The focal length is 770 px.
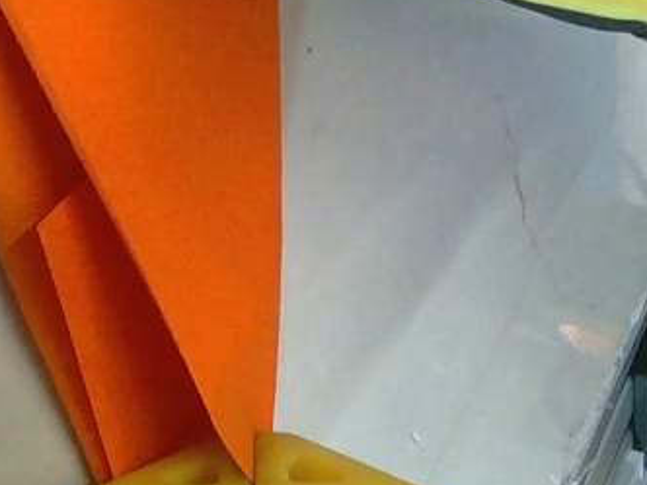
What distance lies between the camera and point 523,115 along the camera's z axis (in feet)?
0.548

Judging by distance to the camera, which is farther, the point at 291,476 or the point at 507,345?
the point at 507,345

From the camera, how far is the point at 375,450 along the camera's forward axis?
0.136 metres

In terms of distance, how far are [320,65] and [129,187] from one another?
4.2 cm

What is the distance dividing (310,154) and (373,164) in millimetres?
17

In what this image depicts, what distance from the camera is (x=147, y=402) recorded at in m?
0.080

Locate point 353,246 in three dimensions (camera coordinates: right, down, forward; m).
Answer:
(0.004, 0.000, 0.117)

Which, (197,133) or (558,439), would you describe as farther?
(558,439)

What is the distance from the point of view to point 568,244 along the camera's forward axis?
0.211 metres

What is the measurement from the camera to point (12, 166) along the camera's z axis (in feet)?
0.201

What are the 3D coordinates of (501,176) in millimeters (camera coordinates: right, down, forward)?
(37, -14, 163)

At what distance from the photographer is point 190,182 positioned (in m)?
0.073

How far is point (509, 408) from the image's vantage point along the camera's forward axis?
0.636 ft

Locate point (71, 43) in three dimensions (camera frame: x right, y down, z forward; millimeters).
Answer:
(-20, -16, 60)

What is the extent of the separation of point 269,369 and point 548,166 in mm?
119

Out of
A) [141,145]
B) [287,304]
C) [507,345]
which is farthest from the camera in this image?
[507,345]

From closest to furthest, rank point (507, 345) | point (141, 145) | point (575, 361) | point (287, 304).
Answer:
point (141, 145), point (287, 304), point (507, 345), point (575, 361)

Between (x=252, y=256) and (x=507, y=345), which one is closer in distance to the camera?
(x=252, y=256)

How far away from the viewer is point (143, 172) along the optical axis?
69mm

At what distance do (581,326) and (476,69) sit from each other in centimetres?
12.2

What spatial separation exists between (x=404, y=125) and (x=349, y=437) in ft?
0.167

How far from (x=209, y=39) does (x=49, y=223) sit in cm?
2.3

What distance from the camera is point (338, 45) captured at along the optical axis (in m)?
0.104
